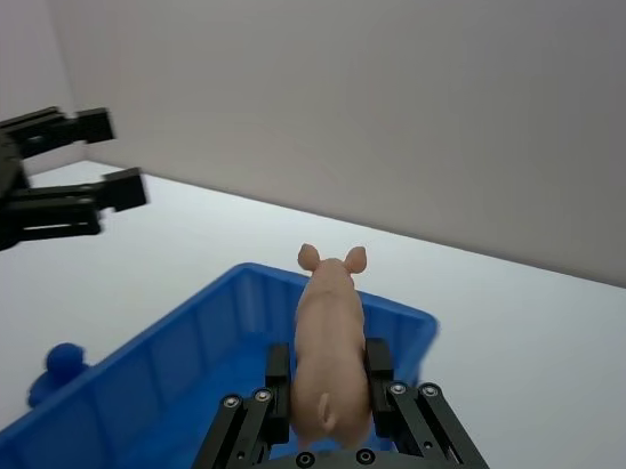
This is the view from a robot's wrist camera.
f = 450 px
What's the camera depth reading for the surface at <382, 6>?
19.8 in

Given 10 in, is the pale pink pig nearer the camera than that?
yes

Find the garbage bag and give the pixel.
I can't spot any garbage bag.

